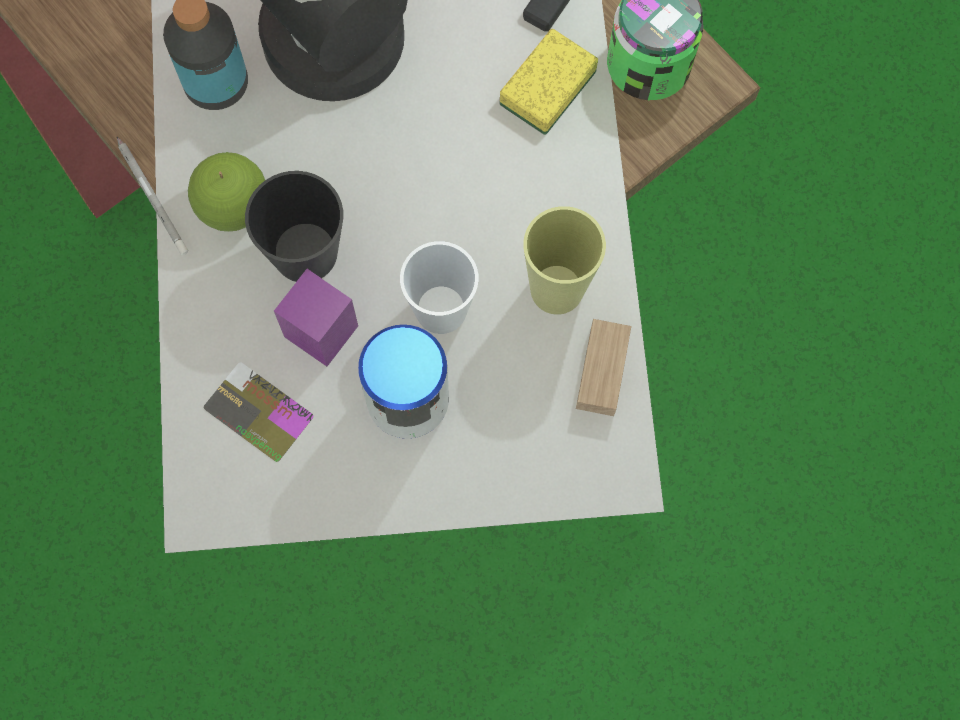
Q: What's the z-distance of the pen at [152, 197] from the camera? Give it in cm. Tell me briefly.
A: Approximately 136cm.
Q: Please verify whether the lens is less than 50cm from the can at [404, 380].
A: No.
Q: distance from camera to the sponge at [548, 81]? Give it in cm. Tell me briefly.
A: Roughly 138cm.
Q: I'd like the distance from the camera to the cup at [439, 285]. Give it in cm. Tell me briefly.
A: Maybe 134cm.
Q: Camera-to-spot at pixel [277, 22] range? Give it in cm. Tell me briefly.
A: Estimated at 139cm.
Q: Between the spot at pixel [718, 21] and the spot at pixel [545, 245], which is nearer the lens? Tell me briefly.
A: The spot at pixel [545, 245] is in front.
Q: Give me the direct distance from the cup at [439, 285] to the pen at [152, 197]. Give it in cm. Tell me briefly.
A: Just about 28cm.
Q: Can you measure the sponge at [548, 81] to the can at [404, 380]? Give it in cm. Tell me briefly.
A: The distance is about 35cm.
